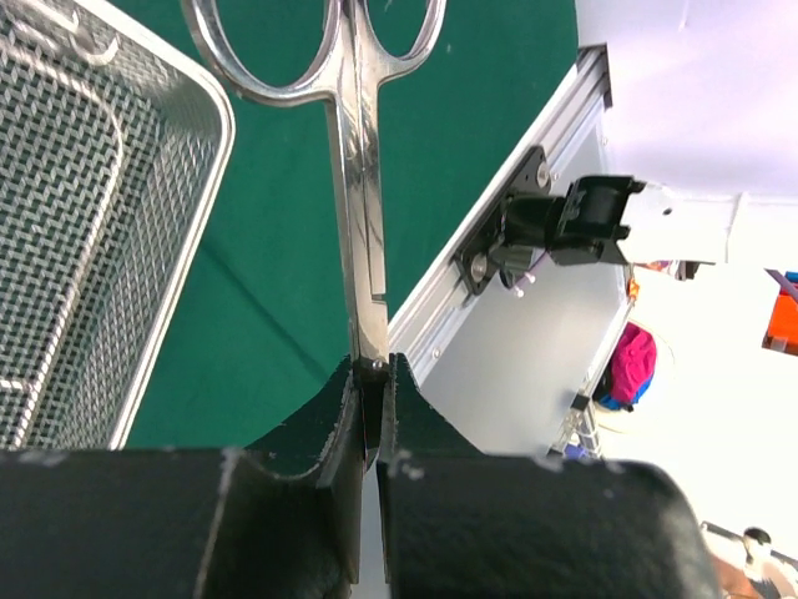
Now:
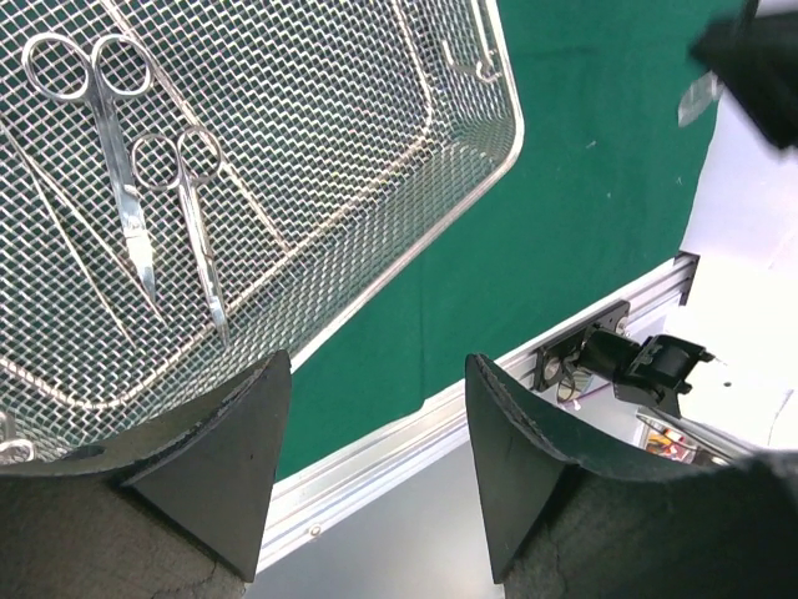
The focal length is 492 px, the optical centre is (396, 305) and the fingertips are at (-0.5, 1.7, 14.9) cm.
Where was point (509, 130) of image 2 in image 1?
[198, 90]
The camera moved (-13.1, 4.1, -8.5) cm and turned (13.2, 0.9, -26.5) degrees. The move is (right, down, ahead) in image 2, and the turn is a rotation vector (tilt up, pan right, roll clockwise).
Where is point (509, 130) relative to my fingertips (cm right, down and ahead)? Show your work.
In image 1: (198, 90)
Lens distortion: small
Without the rotation = (198, 90) rotated by (-13.2, -0.9, 26.5) degrees = (290, 150)
Disparity in x = 290 - 509 = -219 px
Pixels from centre = 290 - 396 = -106 px
Depth = (focal length · move right - pixels from centre · move ahead) / disparity = (492 · (-13.1) - (-106) · (-8.5)) / (-219) = (-6445.2 - 901) / (-219) = -7346.2 / (-219) = 33.5 cm
Right of the camera = (x - centre x) · depth / focal length = (509 - 396) · 33.5 / 492 = 7.7 cm
Down from the camera = (y - centre y) · depth / focal length = (130 - 305) · 33.5 / 492 = -11.9 cm
From the fingertips = (right, down, depth) - fingertips = (7.7, -11.9, 33.5) - (-0.5, 1.7, 14.9) = (8.2, -13.6, 18.6) cm
Between the fingers? no
